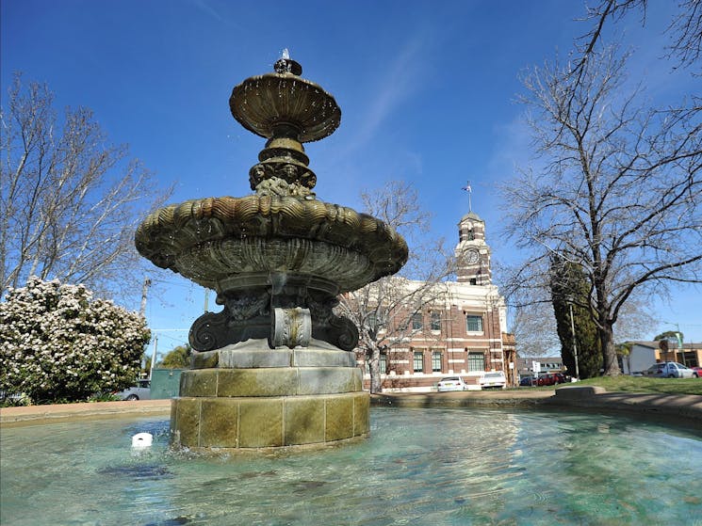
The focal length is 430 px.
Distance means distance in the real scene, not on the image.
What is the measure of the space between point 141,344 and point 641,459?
12.1 m

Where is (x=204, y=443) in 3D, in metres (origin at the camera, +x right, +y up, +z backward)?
(-1.33, -1.63, -3.89)

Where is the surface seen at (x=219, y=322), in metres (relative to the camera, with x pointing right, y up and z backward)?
(-1.54, -0.69, -5.04)

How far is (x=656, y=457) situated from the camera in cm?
322

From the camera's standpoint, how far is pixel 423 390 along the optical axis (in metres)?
34.1

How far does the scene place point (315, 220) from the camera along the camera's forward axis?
13.5 feet

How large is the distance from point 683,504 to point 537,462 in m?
1.05

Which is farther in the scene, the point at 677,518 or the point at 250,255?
the point at 250,255

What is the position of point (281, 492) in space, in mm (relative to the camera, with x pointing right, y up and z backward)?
(-403, -1330, -2494)

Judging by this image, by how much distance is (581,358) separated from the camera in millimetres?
24047

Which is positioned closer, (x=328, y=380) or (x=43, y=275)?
(x=328, y=380)

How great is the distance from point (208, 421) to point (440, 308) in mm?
33343

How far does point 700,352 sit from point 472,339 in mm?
49791

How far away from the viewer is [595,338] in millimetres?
23703

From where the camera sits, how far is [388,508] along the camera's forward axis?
2.18 metres

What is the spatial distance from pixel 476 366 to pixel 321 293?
3552 cm

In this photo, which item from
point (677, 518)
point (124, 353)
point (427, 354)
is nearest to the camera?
point (677, 518)

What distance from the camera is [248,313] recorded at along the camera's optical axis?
4.81 meters

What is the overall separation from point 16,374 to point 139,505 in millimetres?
9623

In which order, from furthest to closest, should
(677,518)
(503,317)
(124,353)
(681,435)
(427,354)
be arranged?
1. (503,317)
2. (427,354)
3. (124,353)
4. (681,435)
5. (677,518)

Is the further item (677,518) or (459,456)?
(459,456)

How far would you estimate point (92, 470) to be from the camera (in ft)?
9.86

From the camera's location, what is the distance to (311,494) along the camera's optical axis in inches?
96.4
